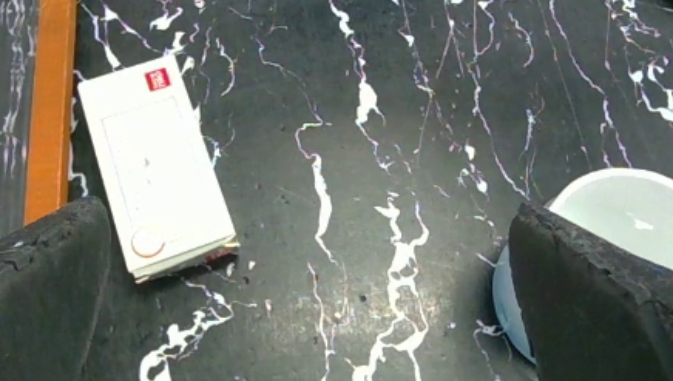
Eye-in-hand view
Input: Looking at this photo, what's the depth of the white box at pixel 156,167?
a) 34cm
b) 65cm
c) 124cm
d) 237cm
Output: a
Input: Length of the straight line joining the white box at pixel 156,167 and the white mug at pixel 639,230?
a) 13cm
b) 23cm
Output: b
Input: Quick one: depth of the white mug at pixel 639,230?
a) 30cm
b) 55cm
Output: a
Input: Would you say pixel 85,53 or pixel 67,225 is farther from the camera?
a) pixel 85,53
b) pixel 67,225
Output: a
Input: Is pixel 448,321 at less than 70cm from the camera?
a) Yes
b) No
Output: a
Input: How far away from the viewer does pixel 479,221 sit?
a) 26cm
b) 18cm
c) 38cm
Output: c
Input: At what distance from the camera does pixel 440,96 appear?
a) 26cm
b) 16cm
c) 41cm
Output: c
Input: I'd like to know which is nearer the camera: pixel 198,370 or pixel 96,250.
a) pixel 96,250
b) pixel 198,370
Output: a
